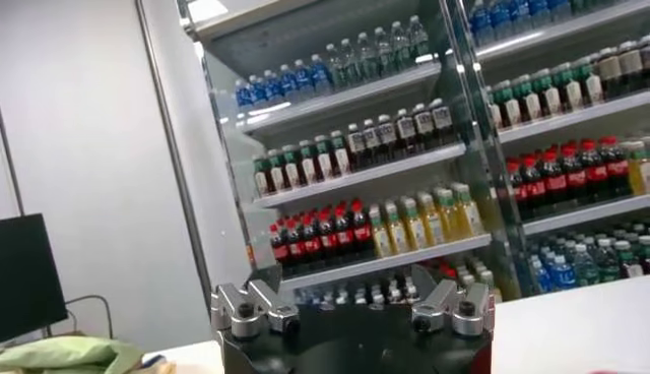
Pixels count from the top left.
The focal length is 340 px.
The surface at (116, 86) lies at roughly 217.1 centimetres from the camera.
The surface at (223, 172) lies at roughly 207.6 centimetres from the camera.
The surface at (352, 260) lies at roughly 135.9 centimetres from the camera.
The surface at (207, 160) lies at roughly 208.8 centimetres from the camera.
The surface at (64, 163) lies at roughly 223.9 centimetres from the camera.
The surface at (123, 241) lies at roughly 218.3 centimetres from the camera.
